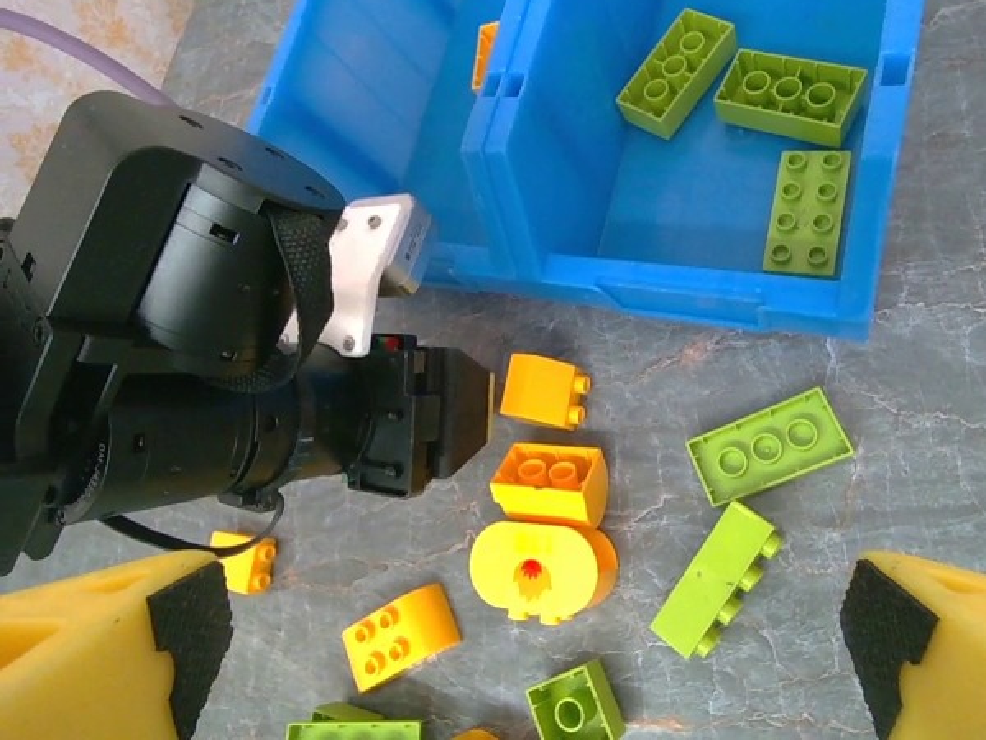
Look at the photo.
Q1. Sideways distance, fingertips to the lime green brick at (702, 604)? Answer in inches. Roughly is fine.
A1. About 3 in to the right.

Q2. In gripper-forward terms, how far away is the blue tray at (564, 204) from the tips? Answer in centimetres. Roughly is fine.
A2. I'd say 24 cm.

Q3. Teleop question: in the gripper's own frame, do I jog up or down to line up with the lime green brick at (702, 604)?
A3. Move down.

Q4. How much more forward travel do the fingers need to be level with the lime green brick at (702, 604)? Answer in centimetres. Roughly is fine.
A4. It's 12 cm.

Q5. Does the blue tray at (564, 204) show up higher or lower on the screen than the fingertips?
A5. The blue tray at (564, 204) is higher in the shot.

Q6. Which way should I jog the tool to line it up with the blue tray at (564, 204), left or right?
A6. right

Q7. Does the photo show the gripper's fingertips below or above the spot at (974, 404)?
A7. The gripper's fingertips appear below the spot at (974, 404) in the photo.

